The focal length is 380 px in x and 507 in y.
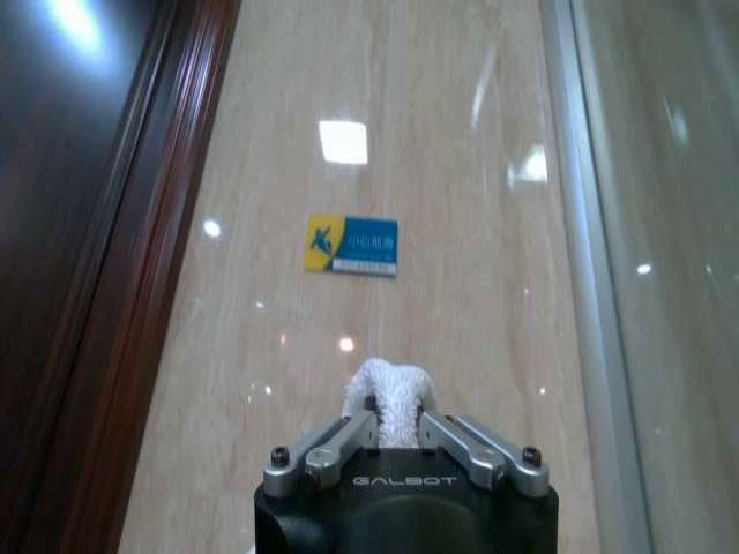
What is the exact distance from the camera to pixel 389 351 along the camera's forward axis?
1.290 feet
